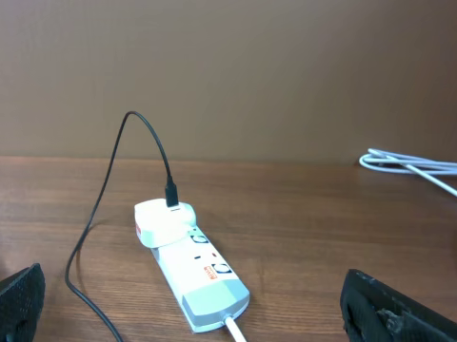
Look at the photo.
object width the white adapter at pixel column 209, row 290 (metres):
0.07
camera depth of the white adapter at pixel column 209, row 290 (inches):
12
